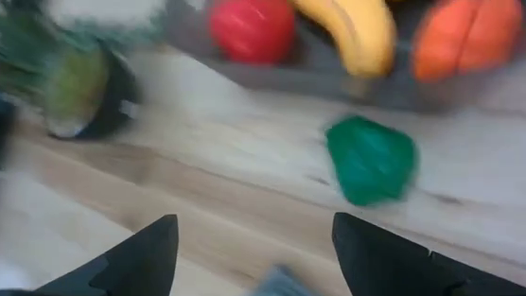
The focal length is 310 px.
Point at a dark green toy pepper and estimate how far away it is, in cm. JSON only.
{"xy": [372, 149], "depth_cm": 16.3}
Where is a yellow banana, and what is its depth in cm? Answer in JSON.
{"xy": [357, 20], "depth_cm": 18.4}
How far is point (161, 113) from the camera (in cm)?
30.2
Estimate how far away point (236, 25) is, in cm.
20.4
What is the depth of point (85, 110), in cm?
25.9
